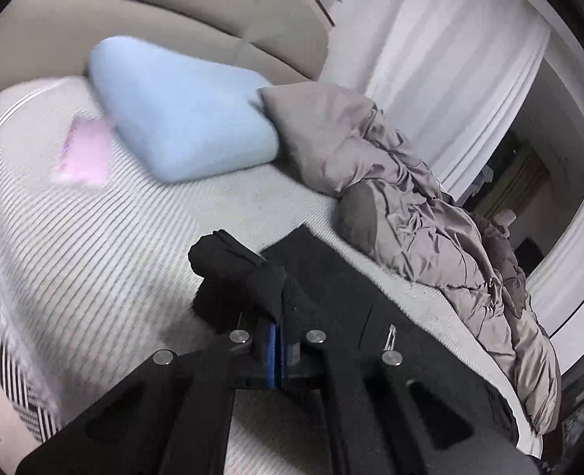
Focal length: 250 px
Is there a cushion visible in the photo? Yes, a cushion is visible in the photo.
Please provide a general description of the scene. A broad, light grey padded surface holds a light blue cushion, a small pink item and a heap of crumpled grey fabric. A piece of black fabric lies in the middle, and the dark gripper reaches in from the bottom edge. Bright white areas are visible in the upper right.
How far does the spot at pixel (225,368) lie from the point of view of this shot? Roughly is fine. About 0.06 meters.
Estimate depth: the spot at pixel (458,214). Roughly is fine. About 0.75 meters.
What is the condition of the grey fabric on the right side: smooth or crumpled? Crumpled
which is deeper the spot at pixel (170,202) or the point at (104,259) The spot at pixel (170,202).
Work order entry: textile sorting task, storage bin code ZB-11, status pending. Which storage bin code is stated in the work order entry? The stated storage bin code is ZB-11.
